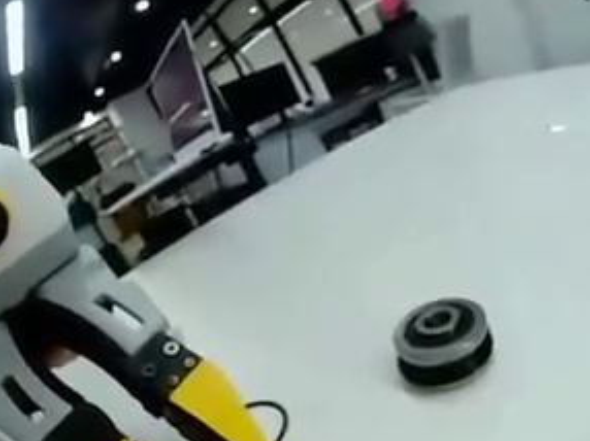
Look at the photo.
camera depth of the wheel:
0.161 meters
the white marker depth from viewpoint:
not found
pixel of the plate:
no plate in view
